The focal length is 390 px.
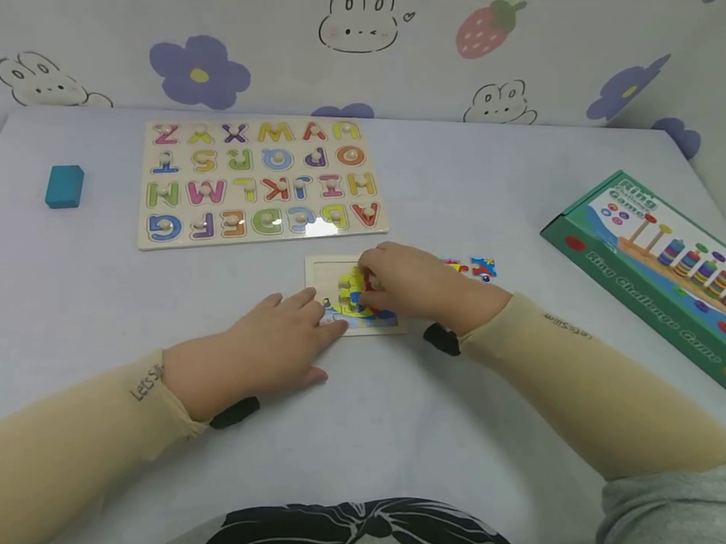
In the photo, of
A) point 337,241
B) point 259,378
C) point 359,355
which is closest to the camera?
point 259,378

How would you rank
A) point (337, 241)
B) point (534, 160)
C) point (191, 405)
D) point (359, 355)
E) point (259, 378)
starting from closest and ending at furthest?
point (191, 405) → point (259, 378) → point (359, 355) → point (337, 241) → point (534, 160)

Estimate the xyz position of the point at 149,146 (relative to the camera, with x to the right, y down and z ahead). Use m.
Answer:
(-0.282, -0.184, 0.513)

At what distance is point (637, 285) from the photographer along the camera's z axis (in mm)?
477

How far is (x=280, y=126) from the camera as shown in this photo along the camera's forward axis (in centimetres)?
56.1

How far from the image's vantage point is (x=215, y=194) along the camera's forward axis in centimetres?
48.9

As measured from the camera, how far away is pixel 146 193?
47.6 centimetres

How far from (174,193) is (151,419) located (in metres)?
0.33

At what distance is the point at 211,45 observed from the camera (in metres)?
0.47

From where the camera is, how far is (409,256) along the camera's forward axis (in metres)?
0.37

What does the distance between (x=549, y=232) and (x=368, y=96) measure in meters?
0.35

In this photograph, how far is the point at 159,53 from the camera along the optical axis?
47.5 cm

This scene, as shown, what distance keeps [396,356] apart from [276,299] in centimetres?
14.7

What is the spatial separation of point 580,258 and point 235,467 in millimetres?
476

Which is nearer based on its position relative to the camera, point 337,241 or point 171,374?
point 171,374

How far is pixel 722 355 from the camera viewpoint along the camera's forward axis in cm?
45.0

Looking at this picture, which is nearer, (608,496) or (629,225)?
(608,496)

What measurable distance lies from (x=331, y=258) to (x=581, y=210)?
320 millimetres

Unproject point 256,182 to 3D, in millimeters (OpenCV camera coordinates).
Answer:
(-138, -129, 507)

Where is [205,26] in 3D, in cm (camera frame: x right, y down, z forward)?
(-18.4, -31.9, 45.4)

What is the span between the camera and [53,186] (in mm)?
455

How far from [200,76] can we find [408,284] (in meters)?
0.42

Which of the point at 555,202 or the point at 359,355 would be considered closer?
the point at 359,355
